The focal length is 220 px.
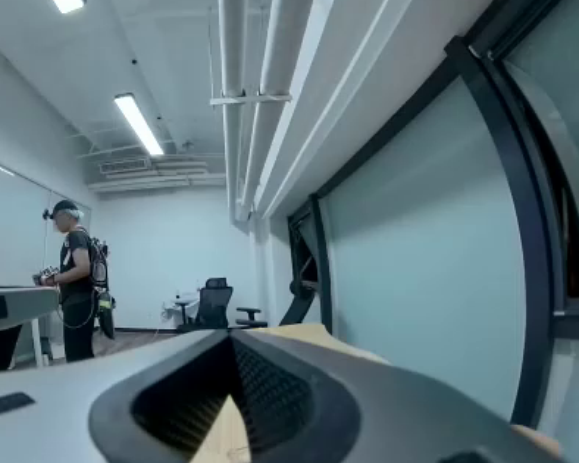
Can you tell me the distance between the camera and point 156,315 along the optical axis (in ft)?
9.62

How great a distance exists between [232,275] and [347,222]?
2.30 m

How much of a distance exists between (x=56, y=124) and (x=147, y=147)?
1500mm

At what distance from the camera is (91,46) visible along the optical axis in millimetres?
1077

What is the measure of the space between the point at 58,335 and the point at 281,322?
270.3 centimetres

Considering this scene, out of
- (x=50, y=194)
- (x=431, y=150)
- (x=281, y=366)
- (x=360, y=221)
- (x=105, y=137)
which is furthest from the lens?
(x=105, y=137)

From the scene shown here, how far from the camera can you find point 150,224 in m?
3.20

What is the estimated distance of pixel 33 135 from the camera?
1327mm

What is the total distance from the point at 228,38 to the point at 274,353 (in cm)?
97.8

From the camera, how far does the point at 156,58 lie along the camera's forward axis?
145.8cm

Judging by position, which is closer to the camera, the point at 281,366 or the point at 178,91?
the point at 281,366

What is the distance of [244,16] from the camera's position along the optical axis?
58.0 cm

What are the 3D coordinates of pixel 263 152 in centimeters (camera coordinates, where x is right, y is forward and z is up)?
(-17.1, 153.3, 57.4)

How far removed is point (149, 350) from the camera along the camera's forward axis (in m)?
0.07

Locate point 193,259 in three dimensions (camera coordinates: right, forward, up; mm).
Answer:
(-1520, 3285, -467)

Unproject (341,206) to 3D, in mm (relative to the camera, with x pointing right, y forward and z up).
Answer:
(401, 1712, 187)

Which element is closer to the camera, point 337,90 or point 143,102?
point 337,90

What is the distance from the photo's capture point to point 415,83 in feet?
2.46

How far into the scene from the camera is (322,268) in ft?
6.57

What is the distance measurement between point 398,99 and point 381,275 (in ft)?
3.02

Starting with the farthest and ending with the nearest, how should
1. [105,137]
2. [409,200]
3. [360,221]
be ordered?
[105,137]
[360,221]
[409,200]

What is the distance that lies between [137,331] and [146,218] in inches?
75.49

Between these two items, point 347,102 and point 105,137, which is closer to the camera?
point 347,102
